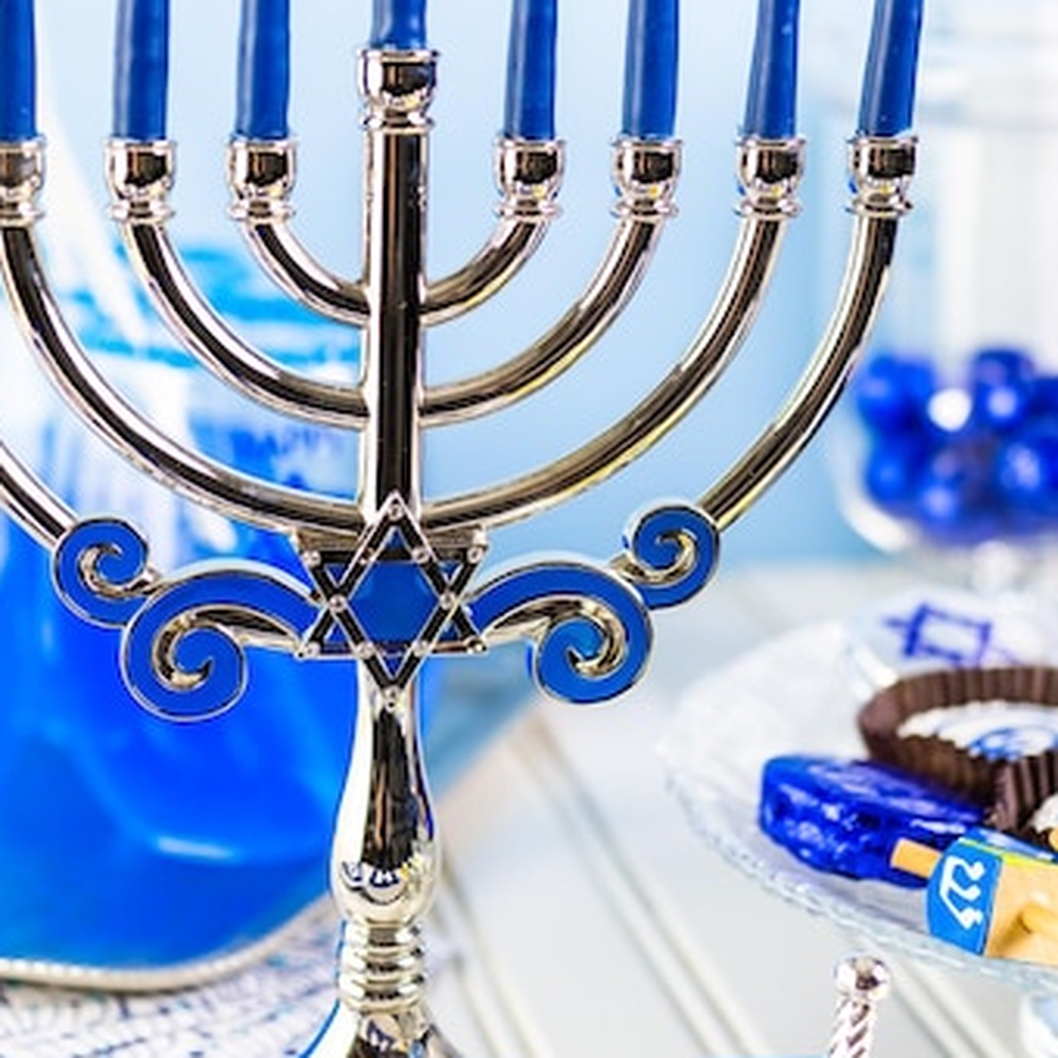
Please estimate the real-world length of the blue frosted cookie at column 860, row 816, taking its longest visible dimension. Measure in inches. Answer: 1.9 inches
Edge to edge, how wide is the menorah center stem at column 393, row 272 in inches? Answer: 0.4 inches
